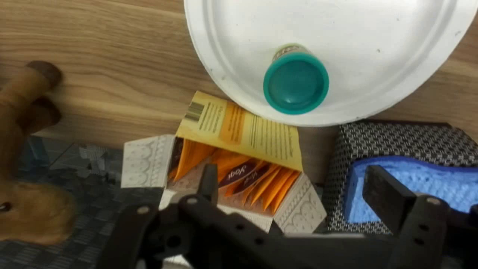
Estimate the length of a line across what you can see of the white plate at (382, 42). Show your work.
Real span ≈ 20.0 cm
Edge pixels: (202, 63), (442, 63)
Apparent span = 442 − 202 = 240 px
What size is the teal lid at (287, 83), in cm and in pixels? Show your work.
Real span ≈ 4.9 cm
Edge pixels: (263, 83), (328, 83)
Apparent span = 328 − 263 = 65 px
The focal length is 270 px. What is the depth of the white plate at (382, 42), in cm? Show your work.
Depth = focal length × real span / apparent span = 270 × 20.0 / 240 = 22.5 cm
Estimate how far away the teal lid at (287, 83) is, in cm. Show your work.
Depth = focal length × real span / apparent span = 270 × 4.9 / 65 = 20.4 cm
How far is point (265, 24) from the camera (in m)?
0.239
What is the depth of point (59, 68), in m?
0.285
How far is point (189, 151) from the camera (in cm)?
25.0
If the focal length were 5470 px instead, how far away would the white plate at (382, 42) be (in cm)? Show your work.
Depth = focal length × real span / apparent span = 5470 × 20.0 / 240 = 455.8 cm
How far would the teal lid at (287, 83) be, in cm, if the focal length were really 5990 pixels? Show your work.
Depth = focal length × real span / apparent span = 5990 × 4.9 / 65 = 451.6 cm
